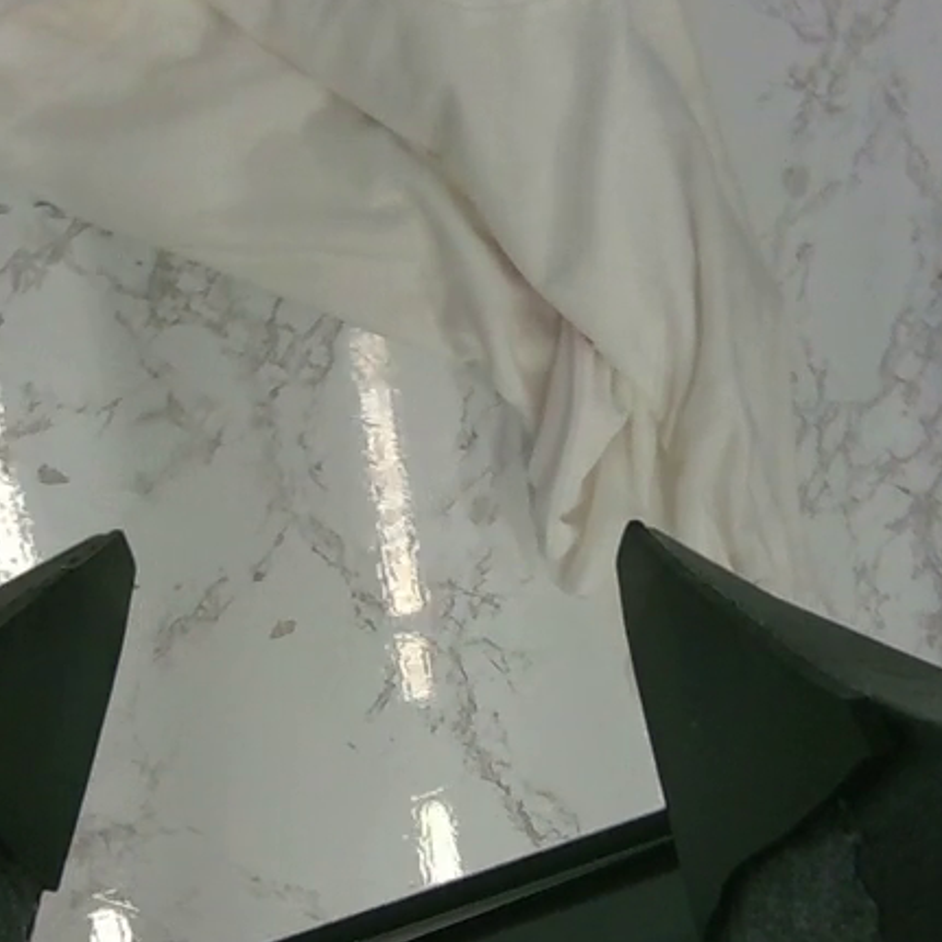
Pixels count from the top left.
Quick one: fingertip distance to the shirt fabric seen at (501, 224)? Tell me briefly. The shirt fabric seen at (501, 224) sits 19.3 centimeters from the gripper's fingertips.
